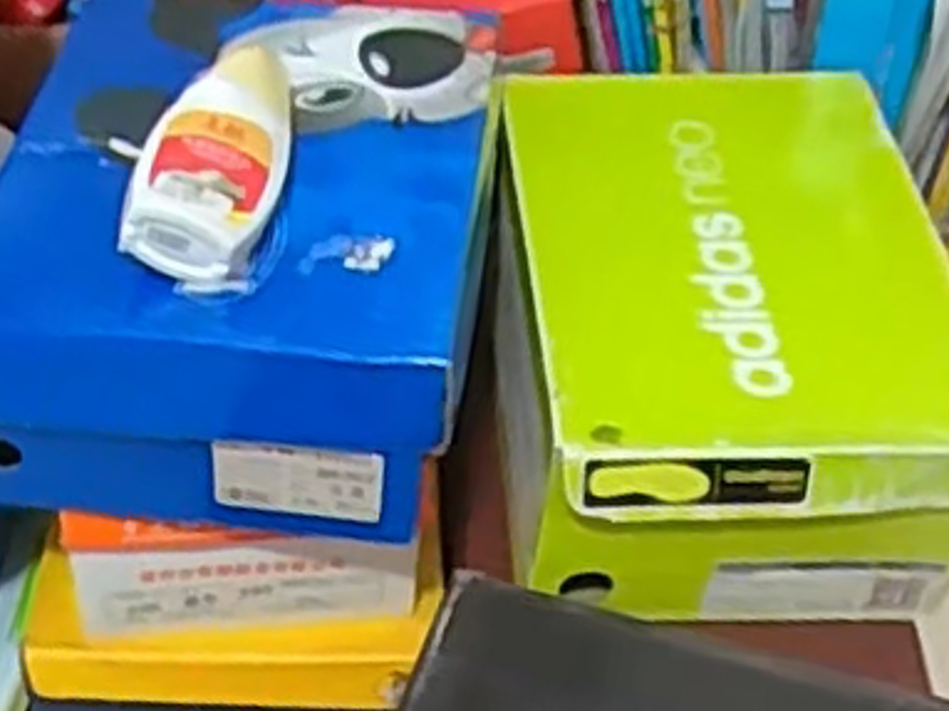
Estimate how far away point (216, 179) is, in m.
0.619
